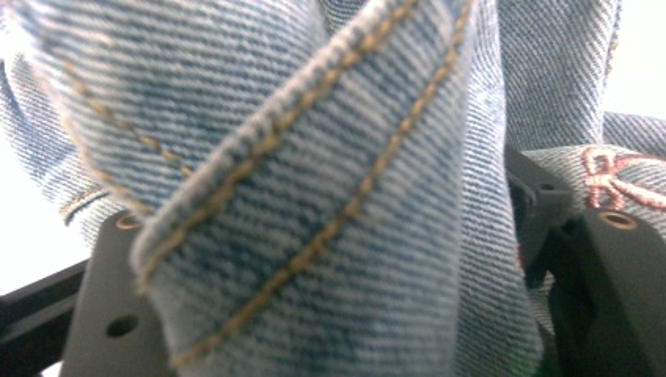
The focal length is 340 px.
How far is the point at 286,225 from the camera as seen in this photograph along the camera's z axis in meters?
0.048

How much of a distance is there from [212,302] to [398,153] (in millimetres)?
35

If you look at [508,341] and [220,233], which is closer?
[220,233]

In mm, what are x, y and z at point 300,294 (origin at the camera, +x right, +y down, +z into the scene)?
(-5, 15, 49)

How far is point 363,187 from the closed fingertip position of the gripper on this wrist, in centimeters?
5.7

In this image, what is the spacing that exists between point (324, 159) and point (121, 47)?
3.3cm

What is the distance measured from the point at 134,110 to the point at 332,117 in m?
0.029

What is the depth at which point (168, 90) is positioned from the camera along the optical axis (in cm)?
5.0

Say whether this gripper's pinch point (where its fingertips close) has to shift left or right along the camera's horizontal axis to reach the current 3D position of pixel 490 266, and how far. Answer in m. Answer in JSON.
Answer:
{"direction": "right", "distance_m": 0.028}

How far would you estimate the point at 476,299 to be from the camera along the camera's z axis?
0.072 m

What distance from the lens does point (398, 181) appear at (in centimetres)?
5.3

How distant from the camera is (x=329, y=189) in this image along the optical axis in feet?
0.160

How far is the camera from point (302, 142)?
0.154 feet

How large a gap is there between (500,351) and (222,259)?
0.062m

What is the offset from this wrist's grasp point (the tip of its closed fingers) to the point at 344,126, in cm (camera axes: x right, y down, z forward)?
(-0.3, -0.4, -5.9)

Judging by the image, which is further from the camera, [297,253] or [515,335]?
[515,335]

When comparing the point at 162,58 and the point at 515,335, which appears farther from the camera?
the point at 515,335

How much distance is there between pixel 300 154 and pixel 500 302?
0.054m

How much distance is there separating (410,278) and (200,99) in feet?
0.141

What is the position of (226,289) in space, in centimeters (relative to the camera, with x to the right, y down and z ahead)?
(-1.5, 1.4, 4.7)

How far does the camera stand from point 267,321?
0.159 feet

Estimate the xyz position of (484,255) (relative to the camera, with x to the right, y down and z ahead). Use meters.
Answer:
(0.032, 0.014, 0.071)

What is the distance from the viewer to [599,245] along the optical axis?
2.68 inches

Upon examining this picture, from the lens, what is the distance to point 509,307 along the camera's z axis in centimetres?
7.1
